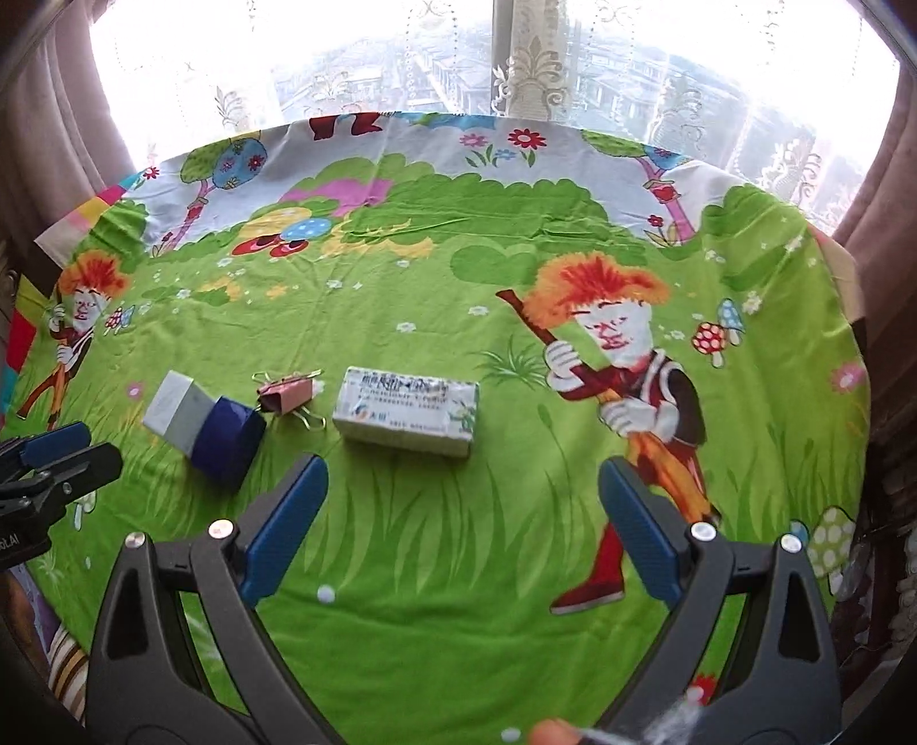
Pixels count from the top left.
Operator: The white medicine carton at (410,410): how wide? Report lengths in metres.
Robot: 0.039 metres
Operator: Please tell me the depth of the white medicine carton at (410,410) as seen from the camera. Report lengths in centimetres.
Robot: 17.3 centimetres
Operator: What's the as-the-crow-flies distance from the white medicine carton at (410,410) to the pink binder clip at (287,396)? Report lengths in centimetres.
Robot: 7.2 centimetres
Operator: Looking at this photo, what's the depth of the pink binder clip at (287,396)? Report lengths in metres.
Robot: 0.179 metres
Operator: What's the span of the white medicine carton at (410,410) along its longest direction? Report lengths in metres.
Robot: 0.072 metres
